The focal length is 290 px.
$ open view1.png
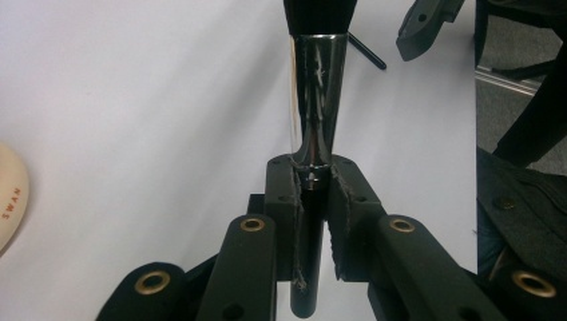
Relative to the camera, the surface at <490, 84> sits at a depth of one thousand two hundred forty-three millimetres.
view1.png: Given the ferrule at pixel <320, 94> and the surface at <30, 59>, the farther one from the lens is the surface at <30, 59>.
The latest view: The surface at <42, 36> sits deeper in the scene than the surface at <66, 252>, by eighty-four millimetres.
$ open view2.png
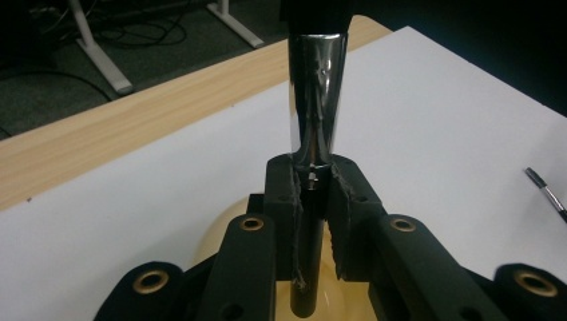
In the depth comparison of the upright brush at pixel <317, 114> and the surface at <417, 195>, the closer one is the upright brush at pixel <317, 114>.
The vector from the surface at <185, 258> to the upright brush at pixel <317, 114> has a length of one hundred eighty-four millimetres.
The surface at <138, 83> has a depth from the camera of one thousand three hundred twenty-seven millimetres.
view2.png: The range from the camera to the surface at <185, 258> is two hundred twenty-four millimetres.
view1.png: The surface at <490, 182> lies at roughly three hundred eight millimetres from the camera.
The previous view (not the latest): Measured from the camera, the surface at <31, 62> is two hundred thirty-nine millimetres away.
